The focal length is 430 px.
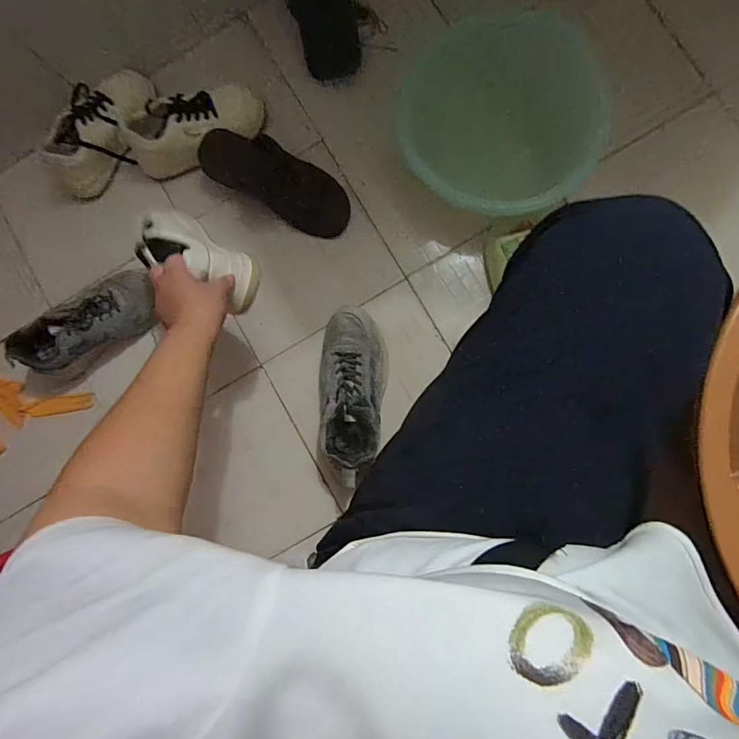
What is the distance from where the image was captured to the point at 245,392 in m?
0.776

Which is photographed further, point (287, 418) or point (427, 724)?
point (287, 418)

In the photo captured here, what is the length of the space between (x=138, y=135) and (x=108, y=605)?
78.9 centimetres

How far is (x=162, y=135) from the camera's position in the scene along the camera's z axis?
735 mm

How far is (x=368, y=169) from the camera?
78.7 cm

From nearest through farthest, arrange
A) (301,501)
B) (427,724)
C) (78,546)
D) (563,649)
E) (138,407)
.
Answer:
1. (427,724)
2. (563,649)
3. (78,546)
4. (138,407)
5. (301,501)

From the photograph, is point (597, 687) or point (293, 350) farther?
point (293, 350)

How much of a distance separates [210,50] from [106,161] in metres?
0.296

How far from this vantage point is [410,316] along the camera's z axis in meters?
0.756

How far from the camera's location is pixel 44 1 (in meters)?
0.697

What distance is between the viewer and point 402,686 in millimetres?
161

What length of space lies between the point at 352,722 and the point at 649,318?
1.058ft

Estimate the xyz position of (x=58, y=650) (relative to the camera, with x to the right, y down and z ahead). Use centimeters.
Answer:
(-12.9, 11.7, 17.8)

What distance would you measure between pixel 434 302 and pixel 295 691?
0.656 metres

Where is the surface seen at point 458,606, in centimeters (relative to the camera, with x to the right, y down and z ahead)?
(3.9, 10.4, 18.7)

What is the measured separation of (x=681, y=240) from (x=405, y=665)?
31.6 cm

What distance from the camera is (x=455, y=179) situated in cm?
79.4

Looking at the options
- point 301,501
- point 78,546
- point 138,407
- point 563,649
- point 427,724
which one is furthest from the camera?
point 301,501

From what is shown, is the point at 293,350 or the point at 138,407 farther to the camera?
the point at 293,350

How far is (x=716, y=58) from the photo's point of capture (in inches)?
28.88

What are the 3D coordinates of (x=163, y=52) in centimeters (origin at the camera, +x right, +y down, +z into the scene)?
(-39.2, -60.3, 81.3)

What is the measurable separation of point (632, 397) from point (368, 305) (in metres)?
0.485

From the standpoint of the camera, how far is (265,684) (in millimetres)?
161
